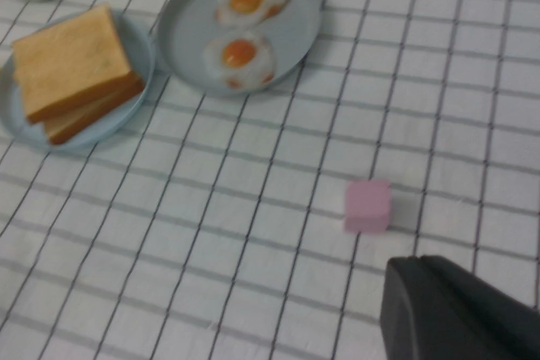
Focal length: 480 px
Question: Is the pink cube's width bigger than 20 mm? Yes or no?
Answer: yes

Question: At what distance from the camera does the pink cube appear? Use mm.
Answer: 411

